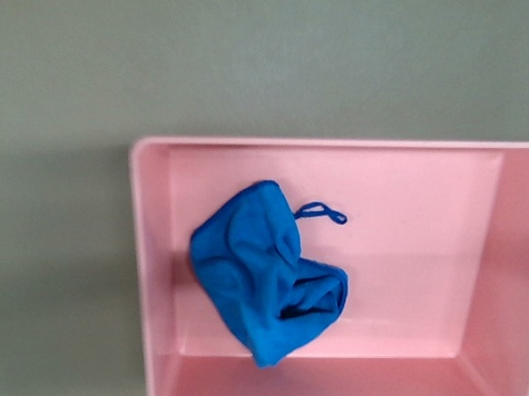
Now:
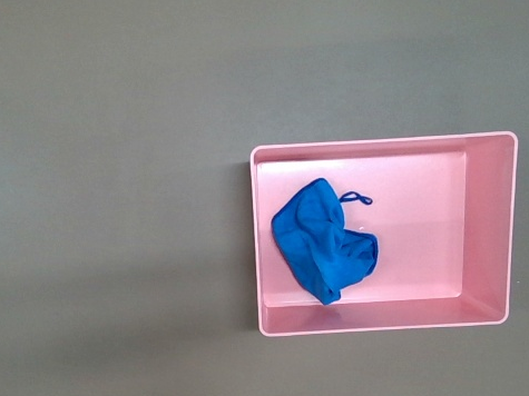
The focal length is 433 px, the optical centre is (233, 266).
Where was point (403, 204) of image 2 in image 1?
[394, 226]
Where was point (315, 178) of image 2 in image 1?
[261, 179]
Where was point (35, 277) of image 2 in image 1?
out of view
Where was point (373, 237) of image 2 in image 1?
[342, 274]
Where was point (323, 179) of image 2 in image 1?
[273, 183]
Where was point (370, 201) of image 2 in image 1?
[344, 219]
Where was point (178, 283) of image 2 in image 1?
[52, 316]
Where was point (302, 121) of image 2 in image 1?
[245, 83]
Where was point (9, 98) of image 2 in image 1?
out of view
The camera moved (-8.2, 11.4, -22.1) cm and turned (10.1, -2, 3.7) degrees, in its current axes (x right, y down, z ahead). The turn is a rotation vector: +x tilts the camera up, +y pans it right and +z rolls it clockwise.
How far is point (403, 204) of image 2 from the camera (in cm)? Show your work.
Same point in image 1: (394, 226)
Lens distortion: small
Without the rotation = (394, 226) rotated by (-10.1, 2, -3.7) degrees = (410, 292)
Shift in y = 292 − 204 = 88 px
Pixels from centre = 292 − 266 = 26 px
Depth = (focal length × move down − pixels from centre × move ahead) / shift = (433 × 11.4 − 26 × (-22.1)) / 88 = (4936.2 − (-574.6)) / 88 = 5510.8 / 88 = 62.6 cm
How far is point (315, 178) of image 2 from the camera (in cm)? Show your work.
Same point in image 1: (261, 179)
Lens distortion: small
Without the rotation = (261, 179) rotated by (-10.1, 2, -3.7) degrees = (272, 254)
Shift in y = 254 − 178 = 76 px
Pixels from centre = 254 − 266 = -12 px
Depth = (focal length × move down − pixels from centre × move ahead) / shift = (433 × 11.4 − (-12) × (-22.1)) / 76 = (4936.2 − 265.2) / 76 = 4671 / 76 = 61.5 cm
